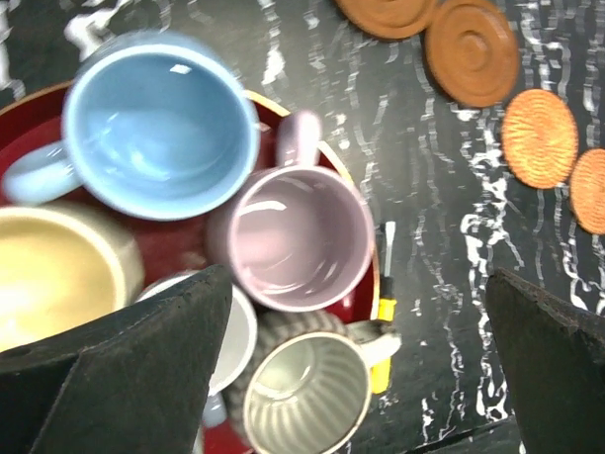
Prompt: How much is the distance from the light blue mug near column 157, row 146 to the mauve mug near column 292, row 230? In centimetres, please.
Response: 10.9 cm.

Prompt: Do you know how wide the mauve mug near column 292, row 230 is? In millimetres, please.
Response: 93 mm.

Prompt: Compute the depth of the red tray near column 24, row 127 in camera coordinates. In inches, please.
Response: 10.5 in.

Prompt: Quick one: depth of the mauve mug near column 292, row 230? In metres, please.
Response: 0.314 m.

